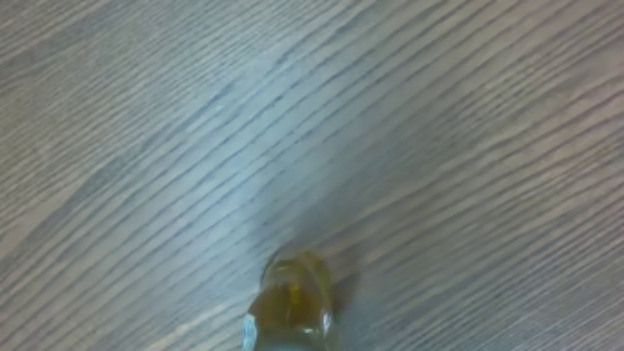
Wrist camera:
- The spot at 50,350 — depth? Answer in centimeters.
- 39cm
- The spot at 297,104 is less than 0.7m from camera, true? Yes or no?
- Yes
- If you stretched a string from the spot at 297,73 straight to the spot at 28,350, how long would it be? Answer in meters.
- 0.27m
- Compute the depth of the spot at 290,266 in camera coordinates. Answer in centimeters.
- 37cm
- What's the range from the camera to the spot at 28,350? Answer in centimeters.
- 39cm
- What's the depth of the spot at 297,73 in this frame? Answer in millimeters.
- 390mm
